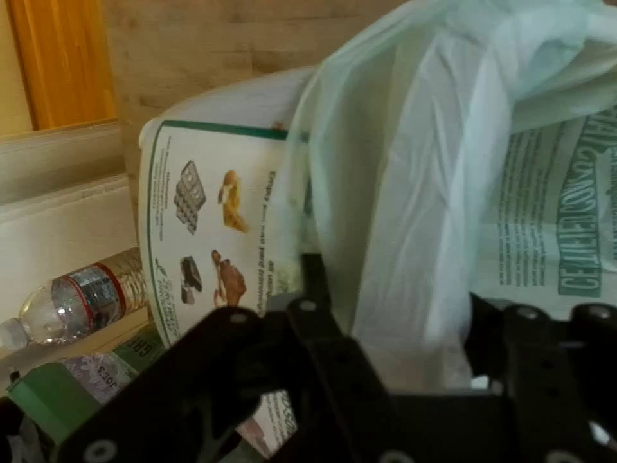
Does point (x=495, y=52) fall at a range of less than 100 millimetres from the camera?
no
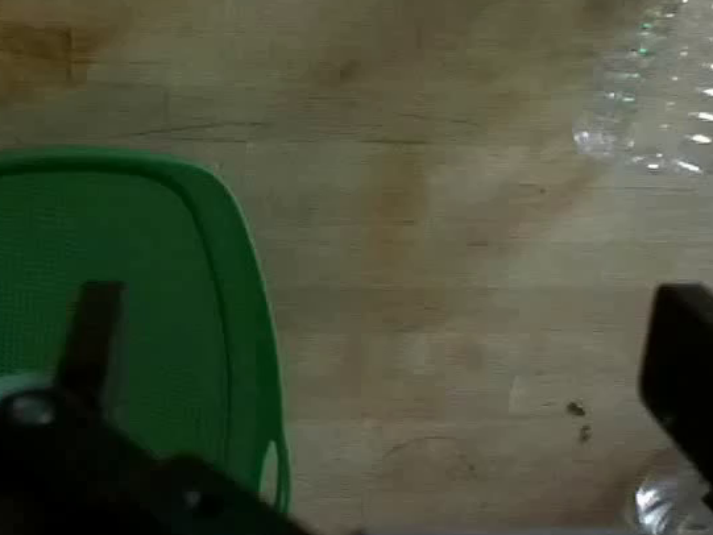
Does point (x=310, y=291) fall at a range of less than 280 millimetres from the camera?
no
